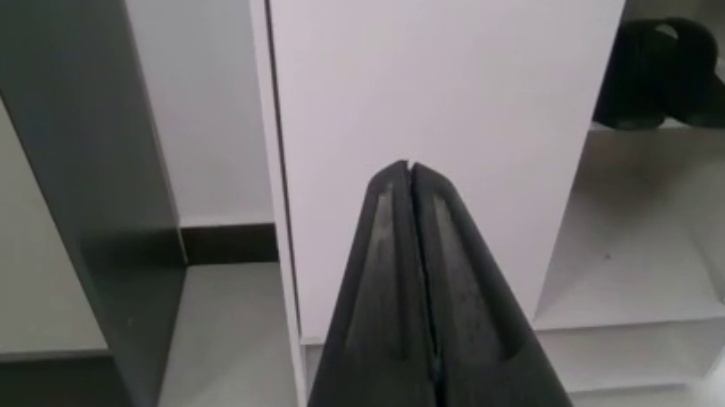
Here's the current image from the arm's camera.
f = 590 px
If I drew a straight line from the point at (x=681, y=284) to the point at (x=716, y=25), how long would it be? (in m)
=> My estimate is 0.315m.
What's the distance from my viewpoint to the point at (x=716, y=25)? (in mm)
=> Depth: 691mm.
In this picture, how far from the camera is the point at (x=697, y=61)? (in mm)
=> Around 620mm.
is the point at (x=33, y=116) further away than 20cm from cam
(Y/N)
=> Y
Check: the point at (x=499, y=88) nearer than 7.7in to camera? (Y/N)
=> N
